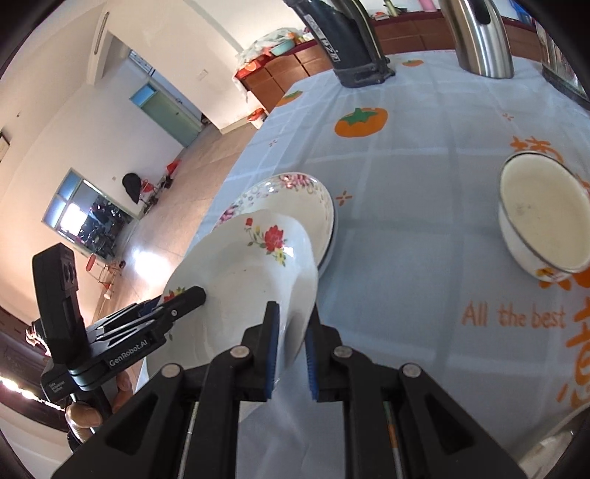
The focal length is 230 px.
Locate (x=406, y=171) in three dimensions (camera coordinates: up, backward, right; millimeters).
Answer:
(87, -208, 126)

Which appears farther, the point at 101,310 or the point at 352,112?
the point at 101,310

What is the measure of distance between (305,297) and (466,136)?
26.5cm

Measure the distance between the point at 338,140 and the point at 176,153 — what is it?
5.870 metres

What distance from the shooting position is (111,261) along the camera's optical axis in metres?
4.242

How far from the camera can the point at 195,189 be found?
3.016 meters

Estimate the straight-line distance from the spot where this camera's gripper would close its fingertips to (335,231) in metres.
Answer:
0.084

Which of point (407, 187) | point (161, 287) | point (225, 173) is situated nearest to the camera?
point (407, 187)

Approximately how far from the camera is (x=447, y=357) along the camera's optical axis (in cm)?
11.7

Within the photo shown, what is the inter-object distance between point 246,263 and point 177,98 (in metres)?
6.345

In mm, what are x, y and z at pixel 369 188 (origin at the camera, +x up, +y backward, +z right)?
(68, -225, 86)

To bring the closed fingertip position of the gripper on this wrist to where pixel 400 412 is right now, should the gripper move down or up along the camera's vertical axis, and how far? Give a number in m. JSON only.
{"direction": "down", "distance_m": 0.017}

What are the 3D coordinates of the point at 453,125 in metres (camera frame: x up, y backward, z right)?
(0.160, -0.194, 0.207)

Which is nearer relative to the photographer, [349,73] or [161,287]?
[349,73]

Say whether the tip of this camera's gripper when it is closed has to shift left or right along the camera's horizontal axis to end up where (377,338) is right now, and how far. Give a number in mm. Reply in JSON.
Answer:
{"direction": "right", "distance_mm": 67}

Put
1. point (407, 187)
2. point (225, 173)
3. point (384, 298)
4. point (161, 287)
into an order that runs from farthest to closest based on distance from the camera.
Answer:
point (225, 173) > point (161, 287) > point (407, 187) > point (384, 298)

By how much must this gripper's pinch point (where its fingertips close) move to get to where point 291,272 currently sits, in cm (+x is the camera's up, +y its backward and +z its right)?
(2.3, -2.1, 0.1)

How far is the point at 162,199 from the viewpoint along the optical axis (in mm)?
3980

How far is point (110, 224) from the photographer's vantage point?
15.277ft

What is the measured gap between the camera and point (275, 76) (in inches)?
74.63

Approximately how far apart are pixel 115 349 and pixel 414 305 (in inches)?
8.43

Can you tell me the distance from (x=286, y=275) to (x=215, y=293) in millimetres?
81

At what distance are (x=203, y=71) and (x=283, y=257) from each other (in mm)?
3700

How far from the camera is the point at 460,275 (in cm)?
13.7

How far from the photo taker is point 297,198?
0.828 ft

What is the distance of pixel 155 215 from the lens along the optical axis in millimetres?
3747

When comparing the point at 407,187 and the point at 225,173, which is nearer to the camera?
the point at 407,187
